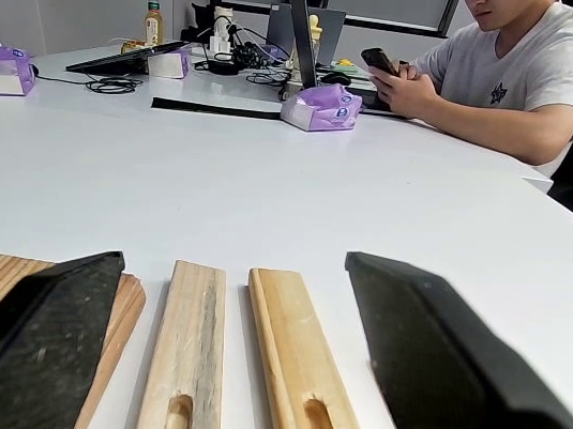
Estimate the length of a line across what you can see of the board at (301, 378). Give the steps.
Real size ≈ 3.6 cm
Edges: (268, 391), (336, 366)
Size in the image = sqrt((336 - 268)^2 + (391 - 366)^2) = 72 px
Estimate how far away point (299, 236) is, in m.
0.29
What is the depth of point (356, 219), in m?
0.33
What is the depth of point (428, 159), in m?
0.52
